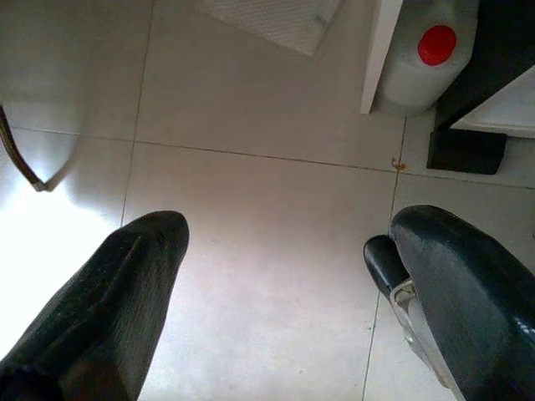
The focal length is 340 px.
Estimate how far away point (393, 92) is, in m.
0.498
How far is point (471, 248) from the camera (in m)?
0.069
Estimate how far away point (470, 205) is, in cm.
58.9
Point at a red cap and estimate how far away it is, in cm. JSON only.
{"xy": [435, 46], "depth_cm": 40.3}
